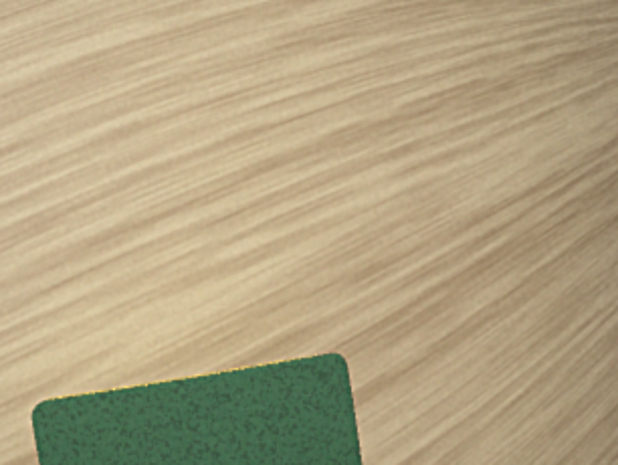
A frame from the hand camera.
Seen from the camera, point (140, 43) lies at a depth of 6.2 inches.
Seen from the camera, point (204, 463) lies at a depth of 4.1 inches.
Seen from the camera, point (350, 280) lies at a depth of 6.4 inches.
Seen from the camera, point (164, 223) lies at a depth of 5.8 inches.
Seen from the camera, point (25, 362) lies at a depth of 4.8 inches.
